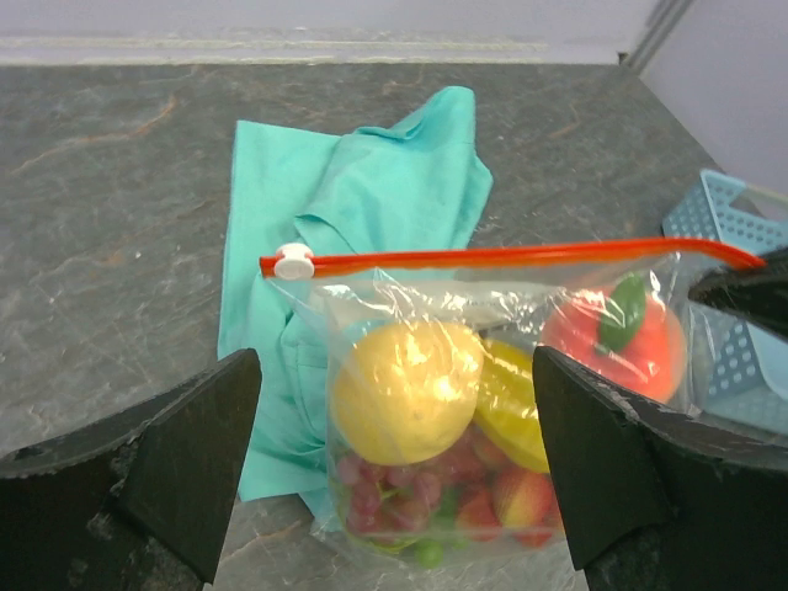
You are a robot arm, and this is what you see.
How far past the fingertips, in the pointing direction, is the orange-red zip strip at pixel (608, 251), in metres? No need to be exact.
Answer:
0.09 metres.
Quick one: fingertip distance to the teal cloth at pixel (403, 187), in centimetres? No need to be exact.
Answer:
38 centimetres.
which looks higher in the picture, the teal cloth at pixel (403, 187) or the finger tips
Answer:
The teal cloth at pixel (403, 187).
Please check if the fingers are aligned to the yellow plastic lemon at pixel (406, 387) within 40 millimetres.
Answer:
No.
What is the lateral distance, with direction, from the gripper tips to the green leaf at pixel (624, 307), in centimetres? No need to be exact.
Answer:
Right by 12 centimetres.
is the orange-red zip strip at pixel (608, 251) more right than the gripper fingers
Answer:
Yes.
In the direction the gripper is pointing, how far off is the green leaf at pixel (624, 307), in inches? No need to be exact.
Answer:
3 inches.
